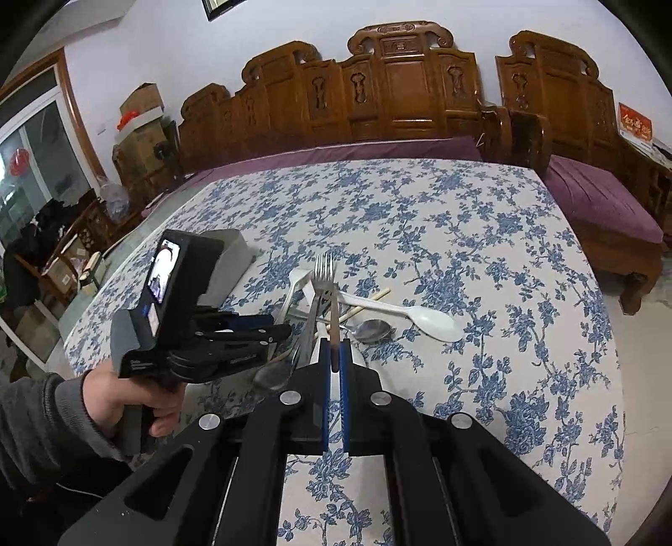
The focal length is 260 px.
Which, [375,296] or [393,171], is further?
[393,171]

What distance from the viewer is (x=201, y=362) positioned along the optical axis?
0.499 feet

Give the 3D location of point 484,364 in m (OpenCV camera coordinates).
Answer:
(0.145, 0.078, 0.212)

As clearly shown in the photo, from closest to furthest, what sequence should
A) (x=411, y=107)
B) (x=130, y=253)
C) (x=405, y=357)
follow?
(x=405, y=357) → (x=130, y=253) → (x=411, y=107)

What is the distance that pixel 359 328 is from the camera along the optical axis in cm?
26.6

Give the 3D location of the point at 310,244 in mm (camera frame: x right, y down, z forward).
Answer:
(-39, -63, 409)

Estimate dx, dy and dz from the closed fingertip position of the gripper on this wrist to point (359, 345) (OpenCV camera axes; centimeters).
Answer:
(2.5, 2.8, 13.5)

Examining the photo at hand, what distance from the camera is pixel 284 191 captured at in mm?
602

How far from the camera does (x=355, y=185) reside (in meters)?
0.53

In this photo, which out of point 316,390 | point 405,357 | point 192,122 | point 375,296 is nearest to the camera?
point 316,390

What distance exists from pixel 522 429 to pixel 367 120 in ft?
4.41

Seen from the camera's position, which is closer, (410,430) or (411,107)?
(410,430)

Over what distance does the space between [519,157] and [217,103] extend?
178.7cm

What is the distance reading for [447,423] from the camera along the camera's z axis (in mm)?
66

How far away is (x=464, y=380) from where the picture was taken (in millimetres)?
207

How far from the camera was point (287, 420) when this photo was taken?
0.07 metres

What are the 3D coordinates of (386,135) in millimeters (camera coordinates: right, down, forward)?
(256, -734, 1116)

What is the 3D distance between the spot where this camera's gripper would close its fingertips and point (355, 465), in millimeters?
127

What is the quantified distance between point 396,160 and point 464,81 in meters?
0.78

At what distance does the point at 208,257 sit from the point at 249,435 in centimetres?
13.4

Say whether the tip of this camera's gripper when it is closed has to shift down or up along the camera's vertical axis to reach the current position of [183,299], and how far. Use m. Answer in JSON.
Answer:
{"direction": "up", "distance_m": 0.026}

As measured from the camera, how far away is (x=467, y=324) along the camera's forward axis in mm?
248

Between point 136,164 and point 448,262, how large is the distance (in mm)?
2235

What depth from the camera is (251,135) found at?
139.8 centimetres

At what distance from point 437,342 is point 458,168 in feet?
1.52

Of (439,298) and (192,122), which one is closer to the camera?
(439,298)

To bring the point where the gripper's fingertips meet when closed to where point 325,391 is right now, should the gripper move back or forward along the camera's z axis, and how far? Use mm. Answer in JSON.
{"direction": "back", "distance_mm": 43}
